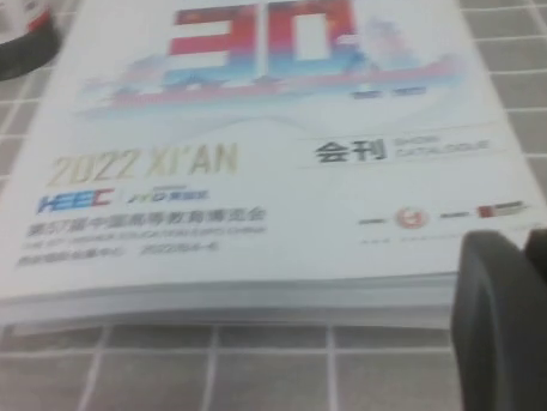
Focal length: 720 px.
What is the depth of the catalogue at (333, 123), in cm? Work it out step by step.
Real size ≈ 21.3 cm
Edges: (30, 125), (508, 122)
Apparent size = √((508 − 30)² + (125 − 122)²) = 478 px
Depth = focal length × real size / apparent size = 720 × 21.3 / 478 = 32.1 cm
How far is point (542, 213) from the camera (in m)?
0.254
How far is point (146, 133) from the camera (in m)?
0.326
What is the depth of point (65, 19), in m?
0.565
